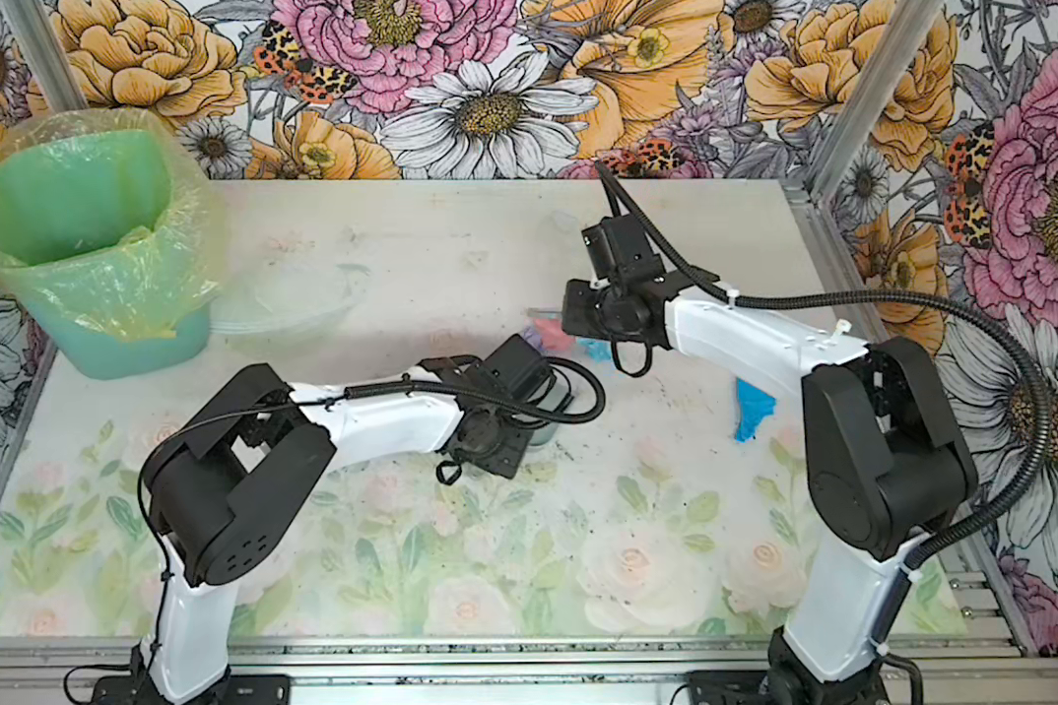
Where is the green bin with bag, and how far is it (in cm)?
(107, 224), 100.0 cm
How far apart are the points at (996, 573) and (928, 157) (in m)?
0.531
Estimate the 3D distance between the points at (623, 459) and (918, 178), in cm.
58.2
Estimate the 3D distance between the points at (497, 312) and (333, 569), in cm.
41.0
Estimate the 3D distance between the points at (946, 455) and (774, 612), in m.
0.399
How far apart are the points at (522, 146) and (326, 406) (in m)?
0.759
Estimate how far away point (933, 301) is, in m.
0.528
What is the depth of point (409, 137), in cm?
119.5
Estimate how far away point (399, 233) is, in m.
1.176
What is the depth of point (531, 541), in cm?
87.1
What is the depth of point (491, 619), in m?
0.820
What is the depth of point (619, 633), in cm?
81.1
